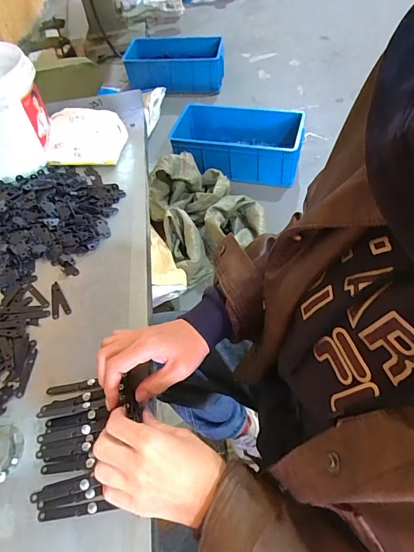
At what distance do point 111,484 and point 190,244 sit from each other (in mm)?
1080

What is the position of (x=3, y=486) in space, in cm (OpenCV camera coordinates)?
(-18.9, 19.4, 35.6)

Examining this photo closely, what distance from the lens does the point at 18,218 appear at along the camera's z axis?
1.768ft

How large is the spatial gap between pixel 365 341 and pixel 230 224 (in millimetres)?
1275

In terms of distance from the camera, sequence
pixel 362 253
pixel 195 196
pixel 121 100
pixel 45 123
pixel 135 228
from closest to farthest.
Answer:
pixel 362 253 → pixel 135 228 → pixel 45 123 → pixel 121 100 → pixel 195 196

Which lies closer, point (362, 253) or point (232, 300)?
point (362, 253)

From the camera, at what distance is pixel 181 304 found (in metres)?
1.378

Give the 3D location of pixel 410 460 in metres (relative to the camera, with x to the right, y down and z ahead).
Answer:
(0.101, 0.090, 0.187)

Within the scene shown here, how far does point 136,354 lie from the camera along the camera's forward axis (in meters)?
0.350

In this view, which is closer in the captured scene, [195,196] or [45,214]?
[45,214]

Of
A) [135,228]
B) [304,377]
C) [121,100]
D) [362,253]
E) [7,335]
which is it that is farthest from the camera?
[121,100]

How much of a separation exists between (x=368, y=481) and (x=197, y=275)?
3.968ft

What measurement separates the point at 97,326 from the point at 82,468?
0.152 meters

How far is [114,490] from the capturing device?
30.9 centimetres

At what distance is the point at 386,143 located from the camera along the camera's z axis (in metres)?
0.191

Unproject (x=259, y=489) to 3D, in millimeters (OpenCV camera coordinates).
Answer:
(40, 162, 290)

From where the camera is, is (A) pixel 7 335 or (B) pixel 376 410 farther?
(A) pixel 7 335

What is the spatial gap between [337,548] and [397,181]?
259 mm

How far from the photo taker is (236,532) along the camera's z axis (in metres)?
0.269

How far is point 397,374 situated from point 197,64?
2348 mm

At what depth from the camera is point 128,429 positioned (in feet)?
1.032

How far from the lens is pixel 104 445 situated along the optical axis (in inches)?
12.50

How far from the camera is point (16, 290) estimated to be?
1.575 ft
